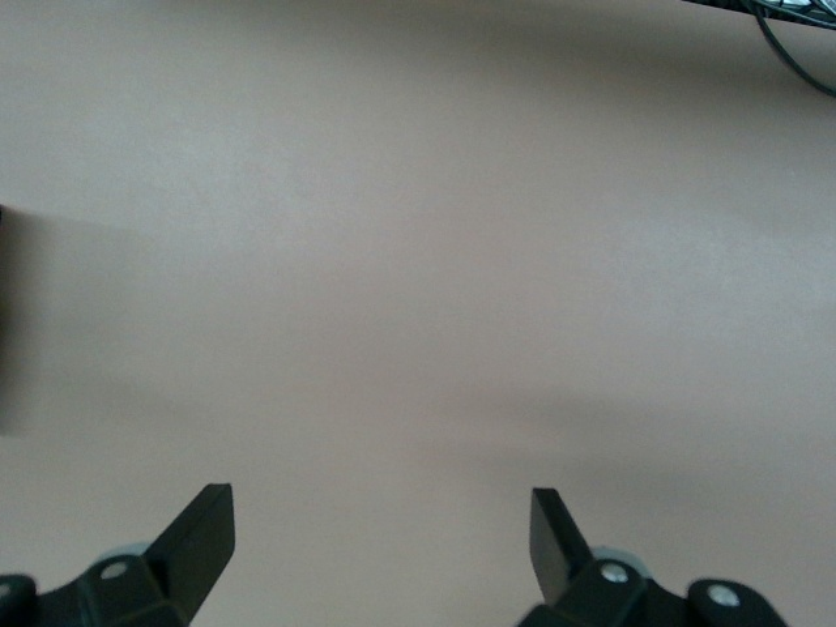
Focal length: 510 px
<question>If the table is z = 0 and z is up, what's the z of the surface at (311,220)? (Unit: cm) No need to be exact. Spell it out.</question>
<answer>zero centimetres</answer>
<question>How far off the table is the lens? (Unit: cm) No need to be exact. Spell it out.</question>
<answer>fifty-six centimetres</answer>
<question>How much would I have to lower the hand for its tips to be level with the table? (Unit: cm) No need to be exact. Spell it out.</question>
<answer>forty centimetres</answer>
